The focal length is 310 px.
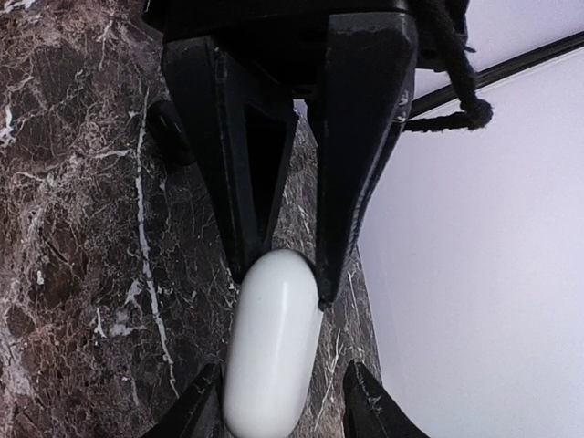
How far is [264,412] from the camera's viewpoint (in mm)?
75

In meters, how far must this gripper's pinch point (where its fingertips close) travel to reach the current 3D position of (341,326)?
0.39

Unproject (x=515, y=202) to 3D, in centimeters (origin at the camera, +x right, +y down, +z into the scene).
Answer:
(47.3, -3.6, 51.7)

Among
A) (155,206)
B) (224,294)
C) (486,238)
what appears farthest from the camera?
(486,238)

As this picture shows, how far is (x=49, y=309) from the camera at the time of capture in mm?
136

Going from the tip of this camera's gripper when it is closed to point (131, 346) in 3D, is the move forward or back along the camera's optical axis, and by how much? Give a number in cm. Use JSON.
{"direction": "forward", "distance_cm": 8.0}

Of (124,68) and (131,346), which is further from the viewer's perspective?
(124,68)

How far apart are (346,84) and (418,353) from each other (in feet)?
1.98

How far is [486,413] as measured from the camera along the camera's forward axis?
0.41 meters

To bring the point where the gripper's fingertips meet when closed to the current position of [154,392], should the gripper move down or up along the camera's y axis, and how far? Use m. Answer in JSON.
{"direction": "down", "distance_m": 0.061}

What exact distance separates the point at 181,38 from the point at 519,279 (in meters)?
0.64

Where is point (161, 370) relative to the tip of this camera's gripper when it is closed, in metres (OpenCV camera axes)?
(-0.083, 0.050, 0.090)

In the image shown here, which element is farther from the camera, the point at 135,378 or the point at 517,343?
the point at 517,343

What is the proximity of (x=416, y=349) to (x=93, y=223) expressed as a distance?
580mm

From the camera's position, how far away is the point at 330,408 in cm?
34.1

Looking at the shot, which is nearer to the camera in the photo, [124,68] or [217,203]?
[217,203]

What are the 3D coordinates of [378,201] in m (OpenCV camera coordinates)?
(0.221, -0.043, 0.704)

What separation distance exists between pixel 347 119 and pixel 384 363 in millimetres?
610

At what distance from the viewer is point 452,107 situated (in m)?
0.67

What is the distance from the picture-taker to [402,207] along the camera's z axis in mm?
663

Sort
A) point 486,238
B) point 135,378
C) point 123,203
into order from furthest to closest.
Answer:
point 486,238, point 123,203, point 135,378

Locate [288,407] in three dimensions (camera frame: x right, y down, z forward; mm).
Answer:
(2, 53, 78)

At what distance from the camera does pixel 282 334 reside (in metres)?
0.08

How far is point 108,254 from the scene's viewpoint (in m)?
0.18

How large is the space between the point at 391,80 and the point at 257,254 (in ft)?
0.21

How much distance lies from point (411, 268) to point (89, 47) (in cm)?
63.9

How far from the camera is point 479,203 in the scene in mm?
562
